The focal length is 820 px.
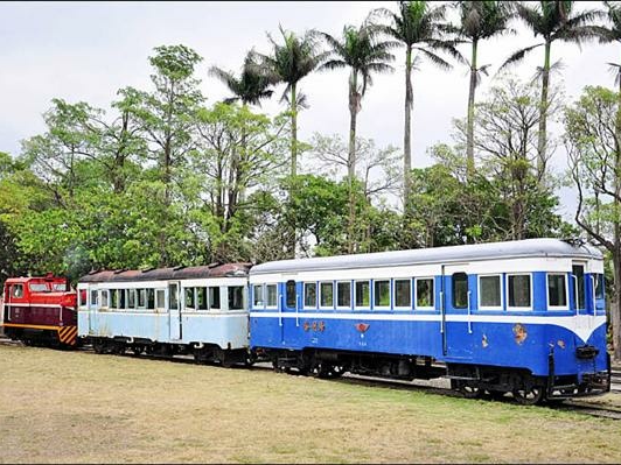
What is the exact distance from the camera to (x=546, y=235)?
33170mm

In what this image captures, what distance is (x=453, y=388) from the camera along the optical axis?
53.5 ft

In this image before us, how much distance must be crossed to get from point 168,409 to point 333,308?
670 centimetres

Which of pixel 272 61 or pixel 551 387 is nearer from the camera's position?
pixel 551 387

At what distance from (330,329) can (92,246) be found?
16016mm

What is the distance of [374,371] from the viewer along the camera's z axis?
714 inches

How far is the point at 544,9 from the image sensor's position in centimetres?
3417

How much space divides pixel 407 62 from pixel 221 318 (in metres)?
21.2

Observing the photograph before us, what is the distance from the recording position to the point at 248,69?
39.8 metres

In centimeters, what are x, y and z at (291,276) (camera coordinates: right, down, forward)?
(-47, 109, 2006)

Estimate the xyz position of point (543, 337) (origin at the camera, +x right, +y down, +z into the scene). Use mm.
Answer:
(4020, 1813, 14084)

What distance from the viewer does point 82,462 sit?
8.43m

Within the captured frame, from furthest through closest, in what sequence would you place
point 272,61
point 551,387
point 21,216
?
point 272,61
point 21,216
point 551,387

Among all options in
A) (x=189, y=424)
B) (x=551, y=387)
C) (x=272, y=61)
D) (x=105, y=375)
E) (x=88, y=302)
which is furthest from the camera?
(x=272, y=61)

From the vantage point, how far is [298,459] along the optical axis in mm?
9117

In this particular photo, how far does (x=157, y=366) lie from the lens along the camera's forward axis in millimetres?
21650

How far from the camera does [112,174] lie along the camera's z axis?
34.6 metres

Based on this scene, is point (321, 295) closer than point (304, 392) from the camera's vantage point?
No

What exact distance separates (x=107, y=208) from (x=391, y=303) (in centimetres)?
1710

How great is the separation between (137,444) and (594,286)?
9164 mm

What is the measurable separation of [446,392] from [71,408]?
26.0 ft

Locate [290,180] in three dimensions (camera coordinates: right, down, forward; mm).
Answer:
(-832, -2140, 33218)

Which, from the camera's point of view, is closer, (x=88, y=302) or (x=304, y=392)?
(x=304, y=392)
